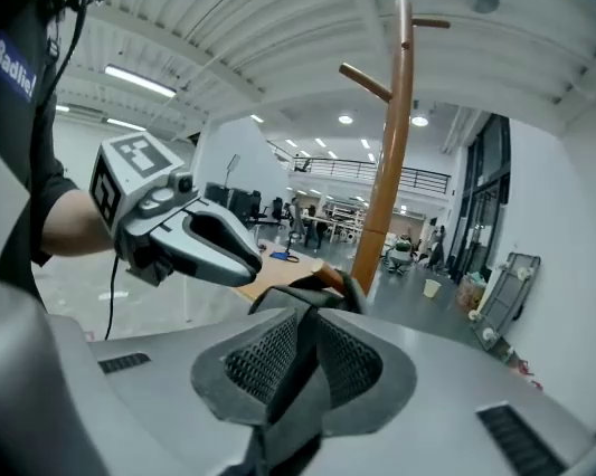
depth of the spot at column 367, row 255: 0.20 metres
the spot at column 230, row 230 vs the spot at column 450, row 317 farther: the spot at column 450, row 317
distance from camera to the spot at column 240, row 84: 1.83 metres
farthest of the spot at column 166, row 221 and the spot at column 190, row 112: the spot at column 190, row 112
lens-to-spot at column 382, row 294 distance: 2.39 metres
